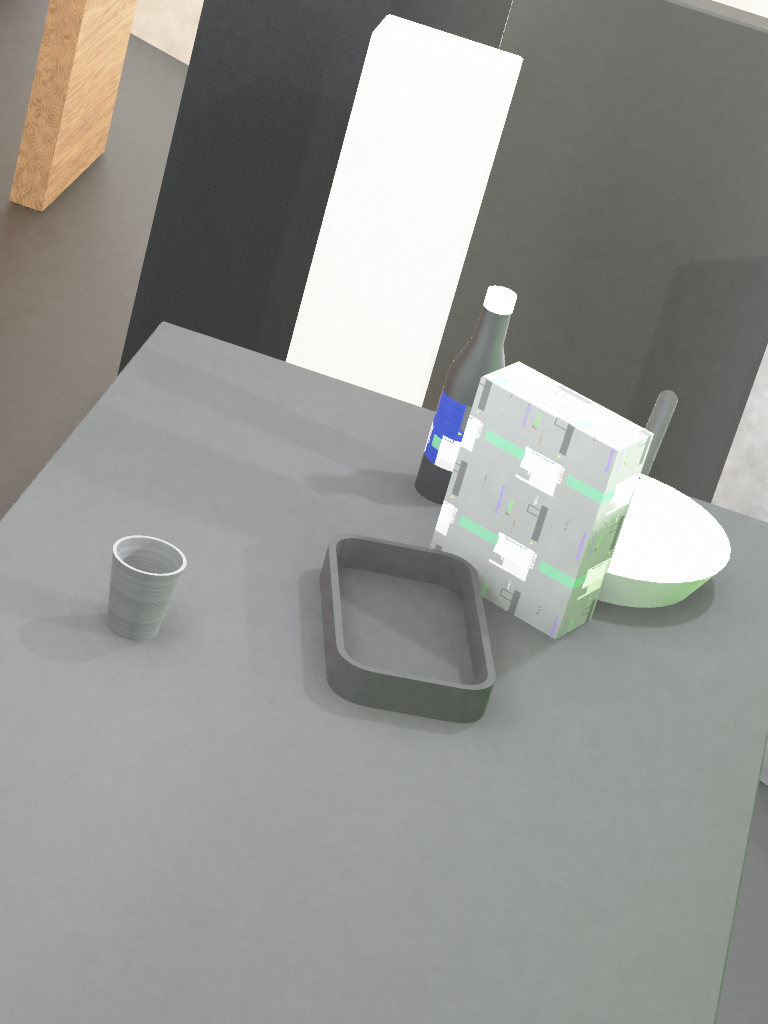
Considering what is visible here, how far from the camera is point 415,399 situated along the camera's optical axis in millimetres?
4011

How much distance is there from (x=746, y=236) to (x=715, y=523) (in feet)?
4.353

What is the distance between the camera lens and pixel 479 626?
8.168 ft

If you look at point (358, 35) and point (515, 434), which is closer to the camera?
point (515, 434)

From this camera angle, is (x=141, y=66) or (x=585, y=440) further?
(x=141, y=66)

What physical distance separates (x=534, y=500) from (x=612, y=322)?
5.301 ft

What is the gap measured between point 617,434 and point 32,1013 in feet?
2.838

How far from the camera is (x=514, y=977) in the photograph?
209.9 cm

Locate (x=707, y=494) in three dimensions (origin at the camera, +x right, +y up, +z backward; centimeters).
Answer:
(50.5, 2.7, -421.0)

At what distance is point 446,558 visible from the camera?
102.00 inches

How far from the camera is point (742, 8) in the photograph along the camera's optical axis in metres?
5.156

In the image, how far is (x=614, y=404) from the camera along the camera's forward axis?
13.715 ft

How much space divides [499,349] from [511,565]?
24.2 cm

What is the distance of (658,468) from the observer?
4210 millimetres

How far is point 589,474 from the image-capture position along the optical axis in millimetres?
2503

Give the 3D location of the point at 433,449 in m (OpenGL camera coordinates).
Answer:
(0.050, 0.064, -2.742)

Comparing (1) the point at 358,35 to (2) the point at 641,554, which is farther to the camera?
(1) the point at 358,35

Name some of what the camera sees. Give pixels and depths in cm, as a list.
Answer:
- cup [142, 585]: 234.8 cm
- box [540, 496]: 254.1 cm
